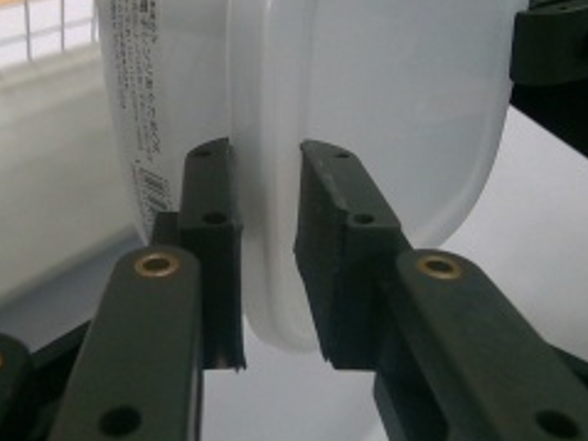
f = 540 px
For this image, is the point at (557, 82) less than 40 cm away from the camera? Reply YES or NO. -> YES
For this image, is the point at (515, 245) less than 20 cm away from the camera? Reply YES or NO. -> NO
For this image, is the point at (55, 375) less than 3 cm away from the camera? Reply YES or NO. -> NO
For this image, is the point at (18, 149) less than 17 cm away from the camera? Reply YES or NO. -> NO
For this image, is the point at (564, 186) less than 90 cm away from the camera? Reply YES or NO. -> YES
